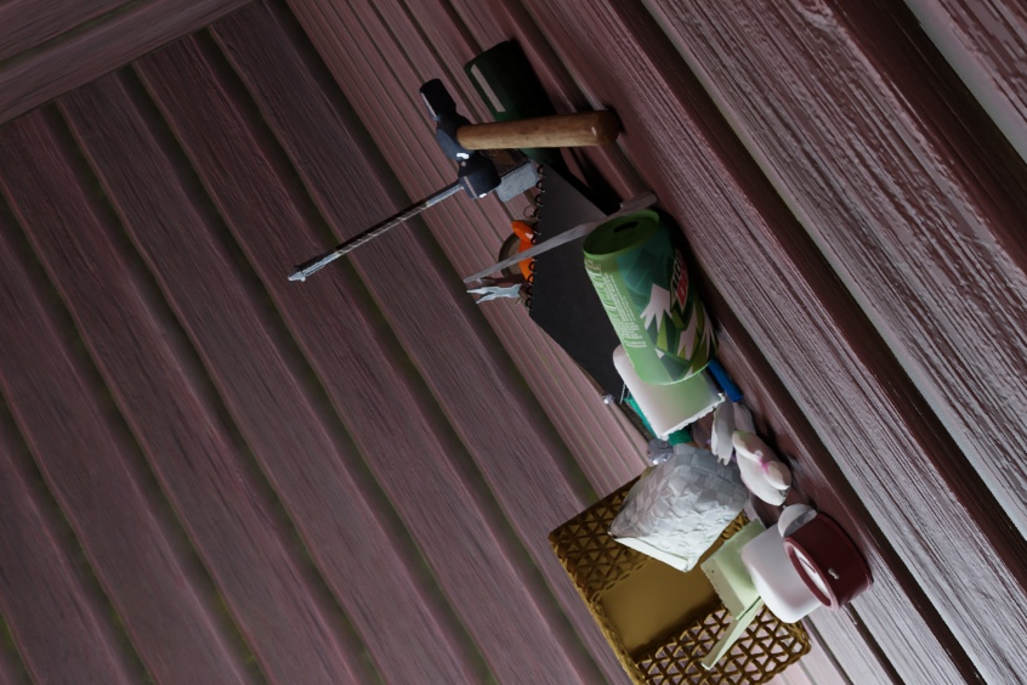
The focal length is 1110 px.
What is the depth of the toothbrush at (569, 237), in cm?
95.5
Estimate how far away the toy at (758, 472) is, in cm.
108.9
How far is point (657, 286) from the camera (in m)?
0.96
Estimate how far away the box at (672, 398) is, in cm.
110.3
